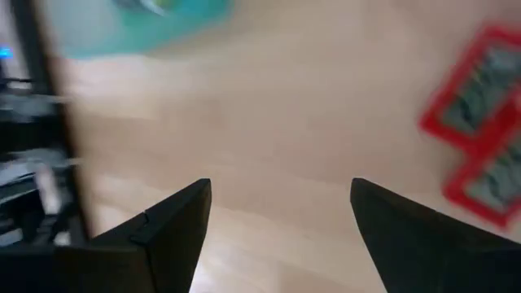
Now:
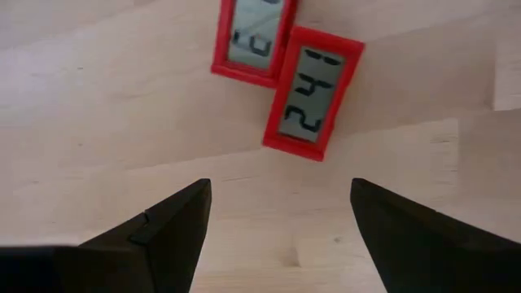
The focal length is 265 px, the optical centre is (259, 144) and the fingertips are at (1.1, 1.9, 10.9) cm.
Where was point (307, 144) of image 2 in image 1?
[493, 211]
